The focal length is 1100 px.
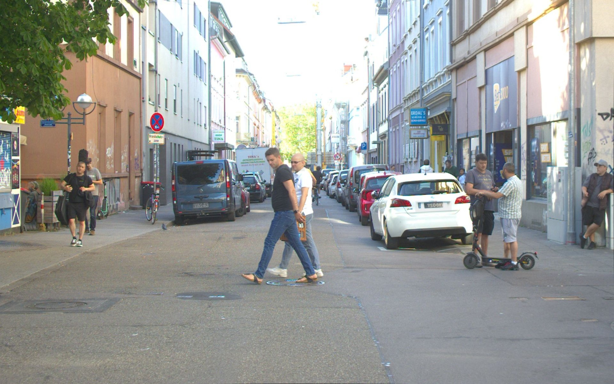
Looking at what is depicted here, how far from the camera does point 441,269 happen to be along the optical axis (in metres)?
17.1

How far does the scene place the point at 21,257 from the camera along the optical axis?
59.9 ft

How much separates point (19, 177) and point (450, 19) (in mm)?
22656

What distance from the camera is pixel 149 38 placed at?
42.6 metres

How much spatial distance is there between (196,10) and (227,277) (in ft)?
150

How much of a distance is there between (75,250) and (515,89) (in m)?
13.7

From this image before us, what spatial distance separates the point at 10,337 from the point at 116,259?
8.43 m

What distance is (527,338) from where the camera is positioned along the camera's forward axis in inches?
396

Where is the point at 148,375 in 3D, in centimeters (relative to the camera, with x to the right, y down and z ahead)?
(-117, 140, 821)

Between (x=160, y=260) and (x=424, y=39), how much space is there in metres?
36.0

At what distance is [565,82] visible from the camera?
23.6m

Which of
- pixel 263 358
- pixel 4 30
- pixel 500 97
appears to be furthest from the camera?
pixel 500 97

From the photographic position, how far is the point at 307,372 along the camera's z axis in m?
8.26

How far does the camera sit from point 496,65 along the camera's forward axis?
31883 millimetres

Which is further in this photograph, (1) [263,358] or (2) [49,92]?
(2) [49,92]

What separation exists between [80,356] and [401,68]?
2382 inches

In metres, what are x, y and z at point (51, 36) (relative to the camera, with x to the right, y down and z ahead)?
(-4.58, -2.72, 19.76)

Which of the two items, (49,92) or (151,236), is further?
(151,236)

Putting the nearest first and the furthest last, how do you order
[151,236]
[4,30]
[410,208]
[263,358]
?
[263,358] < [4,30] < [410,208] < [151,236]

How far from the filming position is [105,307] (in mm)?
12148

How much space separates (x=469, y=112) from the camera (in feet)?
123

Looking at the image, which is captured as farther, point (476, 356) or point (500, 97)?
point (500, 97)

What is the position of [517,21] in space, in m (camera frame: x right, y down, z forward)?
(5.63, -4.39, 29.05)
